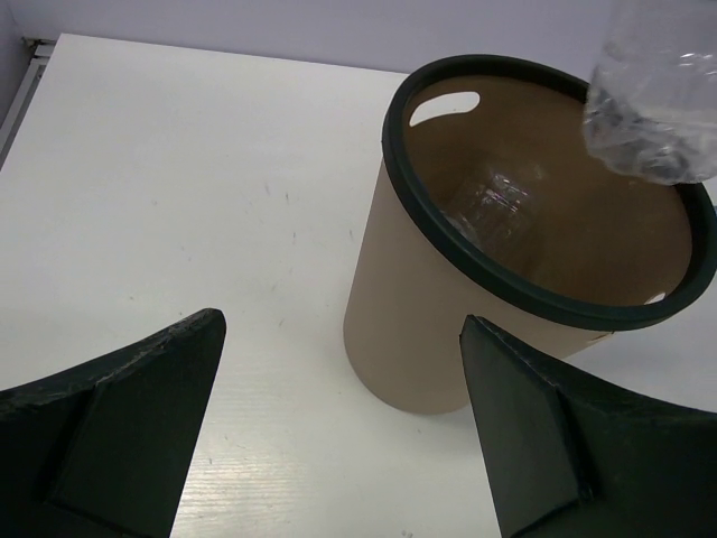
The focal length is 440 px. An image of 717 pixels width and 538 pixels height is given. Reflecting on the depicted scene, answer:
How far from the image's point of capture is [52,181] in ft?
1.499

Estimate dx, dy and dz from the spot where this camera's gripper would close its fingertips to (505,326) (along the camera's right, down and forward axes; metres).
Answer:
(0.078, 0.009, 0.065)

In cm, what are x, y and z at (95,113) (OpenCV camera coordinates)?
(-31.2, -18.9, 51.6)

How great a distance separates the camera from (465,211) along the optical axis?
366 millimetres

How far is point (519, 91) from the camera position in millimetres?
303

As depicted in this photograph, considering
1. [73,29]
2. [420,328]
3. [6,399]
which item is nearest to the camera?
[6,399]

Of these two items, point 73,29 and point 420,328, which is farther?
point 73,29

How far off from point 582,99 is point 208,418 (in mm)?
373

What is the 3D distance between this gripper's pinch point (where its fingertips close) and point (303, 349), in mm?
276

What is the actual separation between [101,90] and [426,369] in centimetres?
52.2

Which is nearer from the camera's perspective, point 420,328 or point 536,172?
point 420,328

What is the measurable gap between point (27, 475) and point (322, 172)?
0.500 meters

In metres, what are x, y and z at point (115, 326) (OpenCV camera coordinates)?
(-0.217, 0.048, 0.391)

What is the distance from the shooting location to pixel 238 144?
0.536m

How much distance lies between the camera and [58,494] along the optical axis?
0.070 metres

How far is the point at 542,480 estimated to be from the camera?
85mm

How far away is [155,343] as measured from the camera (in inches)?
4.28

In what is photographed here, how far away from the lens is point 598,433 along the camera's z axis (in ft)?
0.216

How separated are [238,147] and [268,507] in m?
0.393

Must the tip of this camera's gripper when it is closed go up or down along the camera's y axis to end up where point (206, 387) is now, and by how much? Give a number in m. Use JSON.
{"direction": "down", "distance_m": 0.019}

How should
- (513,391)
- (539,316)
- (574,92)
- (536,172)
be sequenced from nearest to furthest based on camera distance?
(513,391) → (539,316) → (574,92) → (536,172)

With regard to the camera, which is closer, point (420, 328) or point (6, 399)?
point (6, 399)

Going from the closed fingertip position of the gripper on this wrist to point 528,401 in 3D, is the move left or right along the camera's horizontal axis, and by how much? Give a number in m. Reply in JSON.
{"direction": "right", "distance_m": 0.042}

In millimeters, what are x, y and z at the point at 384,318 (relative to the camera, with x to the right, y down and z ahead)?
(18, 31, 300)

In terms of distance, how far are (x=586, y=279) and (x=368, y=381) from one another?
19.8 cm

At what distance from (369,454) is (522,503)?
304 millimetres

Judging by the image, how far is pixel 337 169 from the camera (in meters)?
0.545
